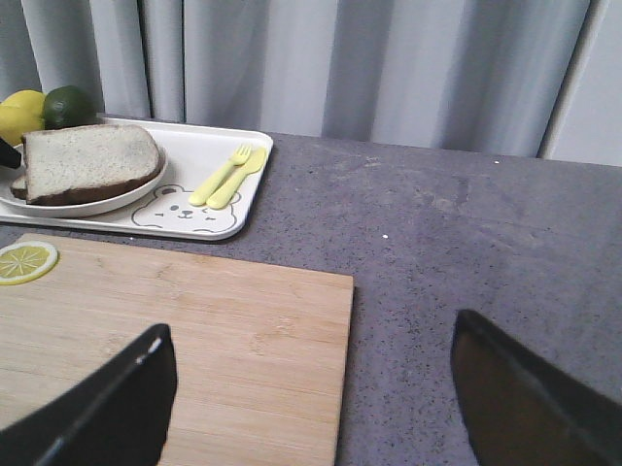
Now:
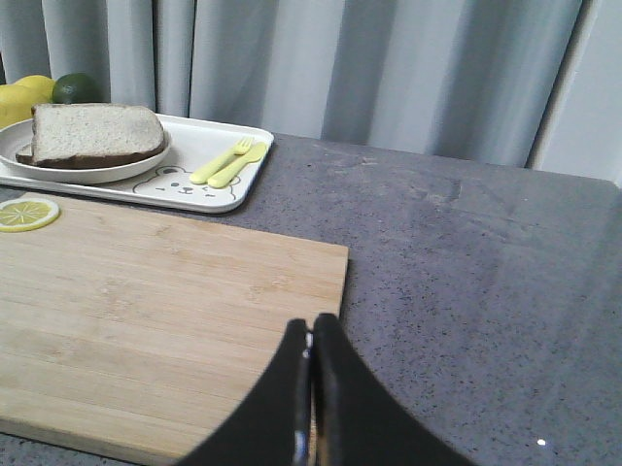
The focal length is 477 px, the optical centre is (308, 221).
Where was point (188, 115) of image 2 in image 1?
[183, 117]
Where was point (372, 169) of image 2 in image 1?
[376, 171]
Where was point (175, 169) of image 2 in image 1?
[173, 188]
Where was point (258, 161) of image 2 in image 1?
[258, 172]
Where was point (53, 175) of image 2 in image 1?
[49, 212]
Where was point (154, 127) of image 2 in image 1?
[148, 148]
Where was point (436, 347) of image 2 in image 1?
[446, 389]
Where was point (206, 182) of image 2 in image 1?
[206, 202]
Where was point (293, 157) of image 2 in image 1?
[294, 163]
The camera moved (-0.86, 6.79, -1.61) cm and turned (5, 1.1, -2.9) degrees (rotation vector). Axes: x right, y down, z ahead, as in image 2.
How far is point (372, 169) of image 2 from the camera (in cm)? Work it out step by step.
In image 1: (376, 171)
Lens distortion: small
With the camera's turn undone = (376, 171) rotated by (-5, -1.1, 2.9) degrees = (368, 216)
Parallax in y = 216 - 169 = 47 px
Pixels from centre = 216 - 221 = -5 px
Depth = (focal length × move down - pixels from centre × move ahead) / parallax = (477 × 6.79 - (-5) × (-1.61)) / 47 = (3238.83 - 8.05) / 47 = 3230.78 / 47 = 68.7 cm
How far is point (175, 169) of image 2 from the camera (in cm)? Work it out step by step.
In image 1: (173, 188)
Lens distortion: small
With the camera's turn undone = (173, 188) rotated by (-5, -1.1, 2.9) degrees = (164, 223)
Parallax in y = 223 - 169 = 54 px
Pixels from centre = 223 - 221 = 2 px
Depth = (focal length × move down - pixels from centre × move ahead) / parallax = (477 × 6.79 - 2 × (-1.61)) / 54 = (3238.83 - (-3.22)) / 54 = 3242.05 / 54 = 60.0 cm
